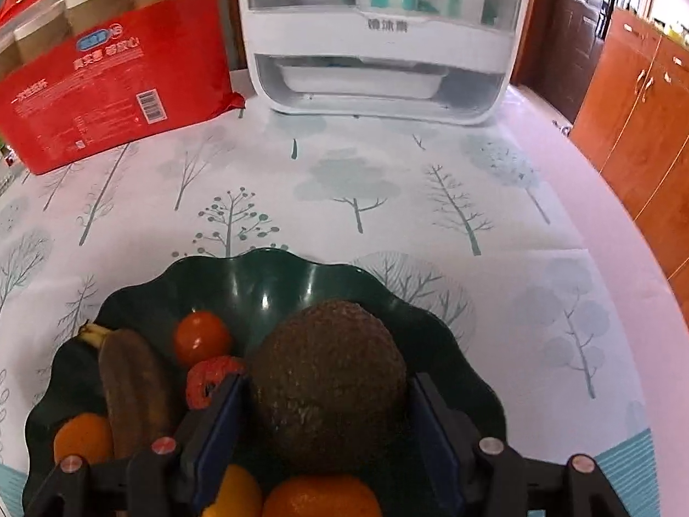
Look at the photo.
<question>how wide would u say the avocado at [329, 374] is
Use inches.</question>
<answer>It measures about 2.1 in.</answer>
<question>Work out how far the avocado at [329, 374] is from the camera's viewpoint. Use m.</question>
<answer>Around 0.106 m.</answer>
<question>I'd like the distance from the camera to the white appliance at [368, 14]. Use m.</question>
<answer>The depth is 0.190 m.</answer>
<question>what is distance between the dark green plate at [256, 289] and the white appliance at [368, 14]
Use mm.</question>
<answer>~223 mm</answer>
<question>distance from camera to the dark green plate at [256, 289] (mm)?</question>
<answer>Looks like 168 mm.</answer>
